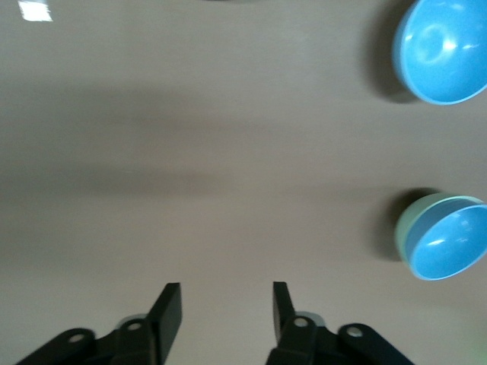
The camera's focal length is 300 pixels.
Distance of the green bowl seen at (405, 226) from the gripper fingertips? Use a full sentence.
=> Right now, the green bowl seen at (405, 226) is 34.2 cm from the gripper tips.
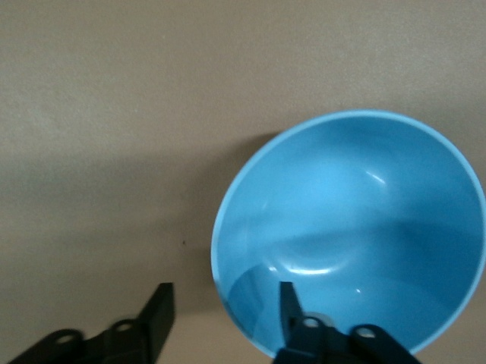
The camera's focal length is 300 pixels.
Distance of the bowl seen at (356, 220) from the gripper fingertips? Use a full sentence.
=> Right now, the bowl seen at (356, 220) is 9.1 cm from the gripper tips.
